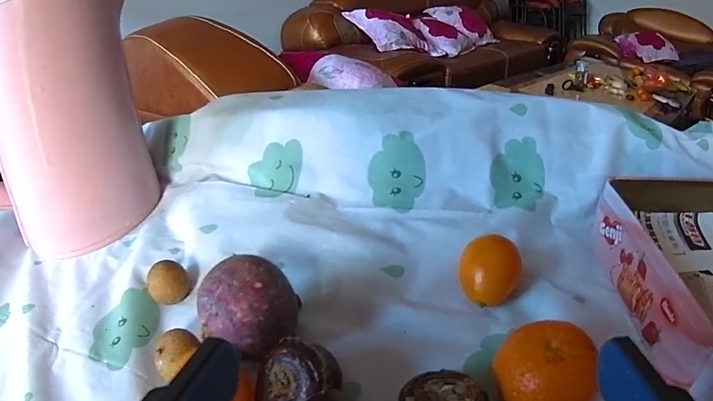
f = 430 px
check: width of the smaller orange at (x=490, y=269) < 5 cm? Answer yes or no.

yes

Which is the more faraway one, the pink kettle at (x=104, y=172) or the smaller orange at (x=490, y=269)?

It's the pink kettle.

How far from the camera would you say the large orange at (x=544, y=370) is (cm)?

About 15.7 cm.

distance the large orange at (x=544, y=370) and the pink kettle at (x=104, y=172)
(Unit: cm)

Around 31.7 cm, point to point.

